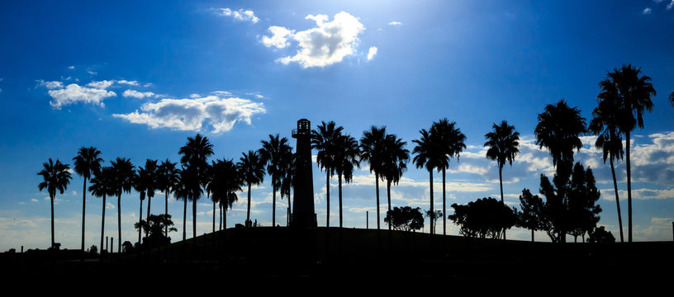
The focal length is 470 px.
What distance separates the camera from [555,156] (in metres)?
53.6

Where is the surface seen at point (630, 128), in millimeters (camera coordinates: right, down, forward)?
(27421, -1890, 43781)

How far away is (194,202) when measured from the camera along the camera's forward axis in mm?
78438

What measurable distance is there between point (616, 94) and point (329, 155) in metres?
33.1

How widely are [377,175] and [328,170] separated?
6510 mm

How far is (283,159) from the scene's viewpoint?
74688 millimetres

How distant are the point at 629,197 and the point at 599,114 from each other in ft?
29.1

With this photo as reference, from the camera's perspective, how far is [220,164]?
75000 millimetres

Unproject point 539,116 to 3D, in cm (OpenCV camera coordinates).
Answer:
(2364, -371, 5466)

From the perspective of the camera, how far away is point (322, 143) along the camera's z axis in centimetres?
6209

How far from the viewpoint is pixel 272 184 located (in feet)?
247

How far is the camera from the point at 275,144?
74.7 m

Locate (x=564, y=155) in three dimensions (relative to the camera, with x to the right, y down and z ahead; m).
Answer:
(25.89, 0.80, 53.34)

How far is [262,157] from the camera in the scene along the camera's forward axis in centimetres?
7525

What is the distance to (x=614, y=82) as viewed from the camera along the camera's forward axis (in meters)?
45.0

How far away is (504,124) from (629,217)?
23410 mm
